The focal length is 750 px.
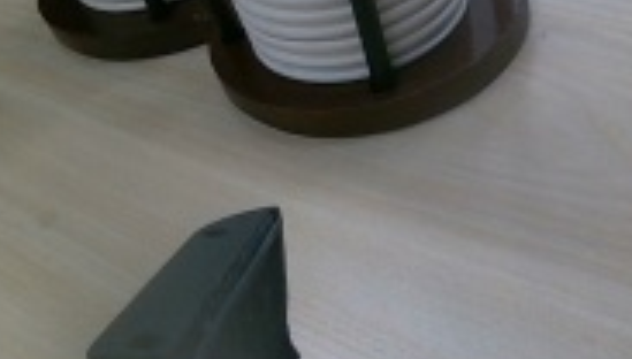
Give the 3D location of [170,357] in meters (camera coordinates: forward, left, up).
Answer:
(0.070, 0.013, -0.016)

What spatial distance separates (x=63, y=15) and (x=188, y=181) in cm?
11.0

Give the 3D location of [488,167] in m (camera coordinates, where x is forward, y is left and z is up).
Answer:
(0.201, -0.047, 0.003)

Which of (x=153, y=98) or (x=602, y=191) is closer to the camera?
(x=602, y=191)

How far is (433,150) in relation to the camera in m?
0.212

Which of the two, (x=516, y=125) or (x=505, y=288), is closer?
(x=505, y=288)

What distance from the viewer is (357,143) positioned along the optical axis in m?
0.224

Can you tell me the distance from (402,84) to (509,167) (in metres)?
0.041

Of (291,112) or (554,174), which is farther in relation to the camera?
(291,112)

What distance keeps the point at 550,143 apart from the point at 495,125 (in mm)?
18

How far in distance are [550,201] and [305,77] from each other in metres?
0.083

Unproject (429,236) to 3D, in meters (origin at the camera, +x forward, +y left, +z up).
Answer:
(0.191, -0.030, -0.015)

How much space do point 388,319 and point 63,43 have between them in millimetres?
188

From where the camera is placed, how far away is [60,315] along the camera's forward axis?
0.692 ft

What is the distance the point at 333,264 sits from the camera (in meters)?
0.195

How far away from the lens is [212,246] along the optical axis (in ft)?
0.303

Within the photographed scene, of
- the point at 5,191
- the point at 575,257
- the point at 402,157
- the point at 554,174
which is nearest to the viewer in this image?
the point at 575,257

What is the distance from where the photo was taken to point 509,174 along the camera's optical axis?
0.198 meters

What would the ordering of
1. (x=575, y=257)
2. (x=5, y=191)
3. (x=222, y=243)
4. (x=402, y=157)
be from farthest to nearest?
(x=5, y=191), (x=402, y=157), (x=575, y=257), (x=222, y=243)

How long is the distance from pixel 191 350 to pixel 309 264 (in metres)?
0.127

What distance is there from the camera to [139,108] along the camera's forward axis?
0.876 feet

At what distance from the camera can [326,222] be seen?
0.205 metres

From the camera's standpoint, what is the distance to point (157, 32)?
281mm
